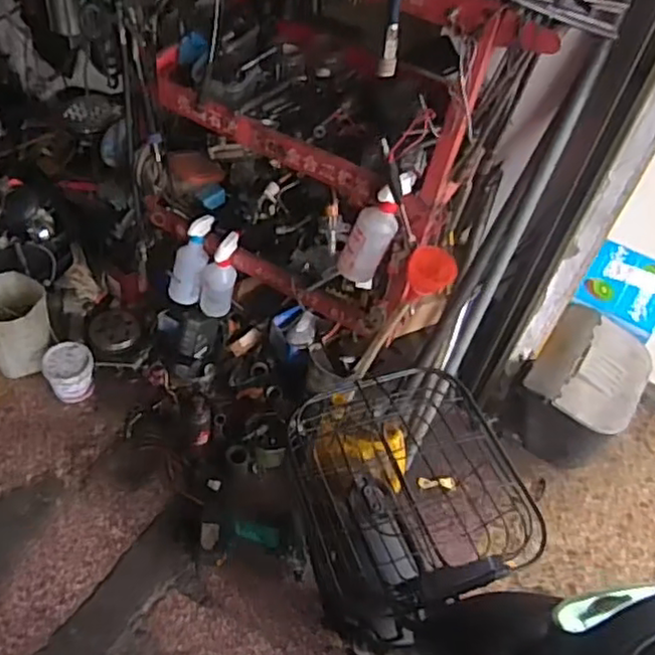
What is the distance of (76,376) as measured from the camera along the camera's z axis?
1.548 m

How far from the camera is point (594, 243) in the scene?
142.2 centimetres

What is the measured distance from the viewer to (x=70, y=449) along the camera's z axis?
1511mm

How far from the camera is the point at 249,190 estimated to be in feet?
4.859

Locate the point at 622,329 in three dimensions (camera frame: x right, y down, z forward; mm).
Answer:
(715, 11, 1712)

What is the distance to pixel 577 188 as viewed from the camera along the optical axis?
126.1 cm

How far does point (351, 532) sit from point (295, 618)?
43.9cm

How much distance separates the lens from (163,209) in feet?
4.872

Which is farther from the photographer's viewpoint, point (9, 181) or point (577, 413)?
point (9, 181)

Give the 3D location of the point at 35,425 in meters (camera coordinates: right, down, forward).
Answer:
(-0.698, 0.236, 1.534)

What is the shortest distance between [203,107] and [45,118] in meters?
0.915

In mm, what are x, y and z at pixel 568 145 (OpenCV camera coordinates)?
(417, -315, 1228)

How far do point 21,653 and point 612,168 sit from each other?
55.94 inches

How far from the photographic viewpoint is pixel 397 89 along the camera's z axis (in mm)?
1283

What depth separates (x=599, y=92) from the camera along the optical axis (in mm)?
1177

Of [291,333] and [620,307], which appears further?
[620,307]

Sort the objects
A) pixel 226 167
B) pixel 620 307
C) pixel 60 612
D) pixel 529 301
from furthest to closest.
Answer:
1. pixel 620 307
2. pixel 226 167
3. pixel 529 301
4. pixel 60 612

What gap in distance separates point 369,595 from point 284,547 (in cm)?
45.1

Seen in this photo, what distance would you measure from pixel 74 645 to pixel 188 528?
0.314m

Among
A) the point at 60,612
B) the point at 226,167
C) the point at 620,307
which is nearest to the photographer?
the point at 60,612

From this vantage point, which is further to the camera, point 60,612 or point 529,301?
point 529,301

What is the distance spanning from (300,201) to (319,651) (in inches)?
36.32

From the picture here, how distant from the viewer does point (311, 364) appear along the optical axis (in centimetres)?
154.7
